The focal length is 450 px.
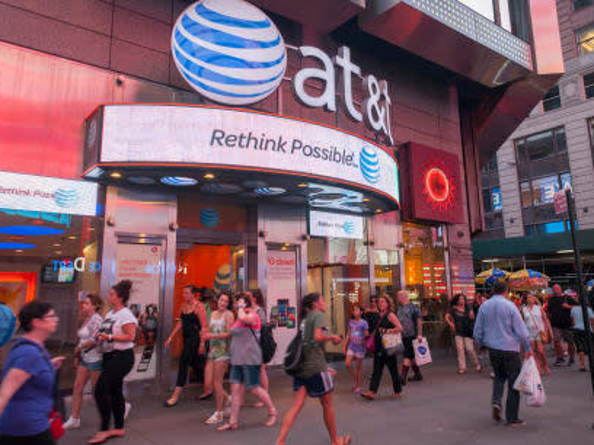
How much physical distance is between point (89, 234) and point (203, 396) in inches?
141

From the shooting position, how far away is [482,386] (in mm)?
8565

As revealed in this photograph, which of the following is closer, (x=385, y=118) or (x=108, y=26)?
(x=108, y=26)

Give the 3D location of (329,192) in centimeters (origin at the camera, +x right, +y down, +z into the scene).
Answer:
(74, -66, 1000)

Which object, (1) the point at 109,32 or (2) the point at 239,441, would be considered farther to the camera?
(1) the point at 109,32

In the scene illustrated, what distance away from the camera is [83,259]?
8.25 metres

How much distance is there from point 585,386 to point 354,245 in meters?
6.21

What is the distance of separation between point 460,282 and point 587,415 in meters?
8.41

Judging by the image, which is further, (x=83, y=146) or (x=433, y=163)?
(x=433, y=163)

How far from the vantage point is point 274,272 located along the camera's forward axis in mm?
10870

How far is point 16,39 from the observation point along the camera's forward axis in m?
7.99

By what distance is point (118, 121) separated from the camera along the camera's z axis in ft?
24.5

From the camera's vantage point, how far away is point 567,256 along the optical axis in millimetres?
26233

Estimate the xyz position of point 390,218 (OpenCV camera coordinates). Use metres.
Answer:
(2.81, -0.11, 13.32)

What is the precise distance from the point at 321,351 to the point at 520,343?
3.10m

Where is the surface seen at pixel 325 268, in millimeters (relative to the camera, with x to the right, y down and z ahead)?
(770, 1232, 12042)

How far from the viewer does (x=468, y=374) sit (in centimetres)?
996

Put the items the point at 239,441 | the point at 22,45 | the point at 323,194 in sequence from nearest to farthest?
the point at 239,441, the point at 22,45, the point at 323,194

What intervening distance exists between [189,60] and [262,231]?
166 inches

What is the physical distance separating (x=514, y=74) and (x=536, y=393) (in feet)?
38.3

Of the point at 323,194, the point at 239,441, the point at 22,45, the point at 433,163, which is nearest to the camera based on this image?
the point at 239,441

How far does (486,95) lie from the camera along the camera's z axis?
1630 centimetres

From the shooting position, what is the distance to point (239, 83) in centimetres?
844
